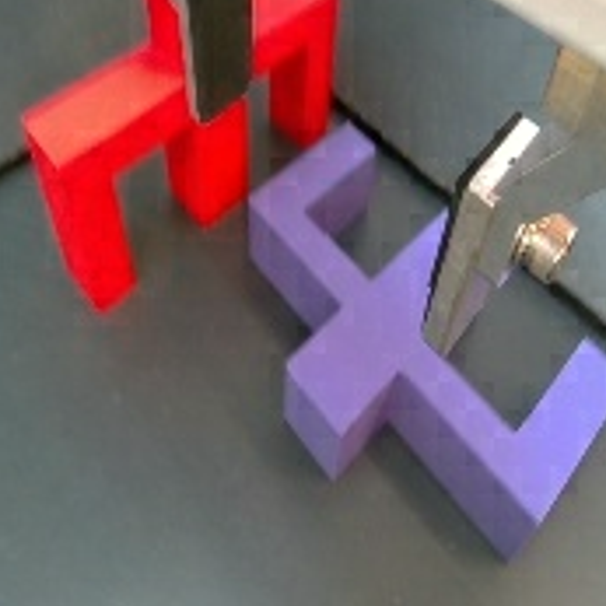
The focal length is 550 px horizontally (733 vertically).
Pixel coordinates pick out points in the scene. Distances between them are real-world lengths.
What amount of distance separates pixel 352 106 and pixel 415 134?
4.3 centimetres

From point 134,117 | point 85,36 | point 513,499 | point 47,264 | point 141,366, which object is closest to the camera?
point 513,499

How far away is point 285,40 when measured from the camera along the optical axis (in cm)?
26.5

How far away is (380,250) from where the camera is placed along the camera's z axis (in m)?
0.286

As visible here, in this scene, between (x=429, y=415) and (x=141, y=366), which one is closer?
(x=429, y=415)

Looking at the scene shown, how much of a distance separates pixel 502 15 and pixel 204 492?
8.45 inches

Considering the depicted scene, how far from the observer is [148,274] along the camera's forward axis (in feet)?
0.879

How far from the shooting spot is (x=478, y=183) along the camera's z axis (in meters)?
0.106

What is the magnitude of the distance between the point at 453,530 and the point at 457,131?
6.27 inches

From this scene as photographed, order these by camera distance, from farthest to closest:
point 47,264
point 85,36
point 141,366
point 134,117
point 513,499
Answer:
point 85,36, point 47,264, point 141,366, point 134,117, point 513,499

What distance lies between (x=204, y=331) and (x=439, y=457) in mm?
112

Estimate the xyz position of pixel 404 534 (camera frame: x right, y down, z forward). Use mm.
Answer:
(39, 68, 215)

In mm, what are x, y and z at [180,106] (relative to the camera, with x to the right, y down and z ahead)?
(-53, -63, 234)

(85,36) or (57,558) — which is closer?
(57,558)

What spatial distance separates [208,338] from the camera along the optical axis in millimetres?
252

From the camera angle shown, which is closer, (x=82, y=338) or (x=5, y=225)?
(x=82, y=338)

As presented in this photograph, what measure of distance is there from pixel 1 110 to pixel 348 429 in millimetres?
225

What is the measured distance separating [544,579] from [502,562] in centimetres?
1.6

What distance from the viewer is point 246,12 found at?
15.3cm

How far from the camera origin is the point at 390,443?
0.233 meters

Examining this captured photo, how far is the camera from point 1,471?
0.707 ft

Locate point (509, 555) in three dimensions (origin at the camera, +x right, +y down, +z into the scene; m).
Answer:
(0.078, 0.072, 0.210)

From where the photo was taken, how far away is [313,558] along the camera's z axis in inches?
8.18
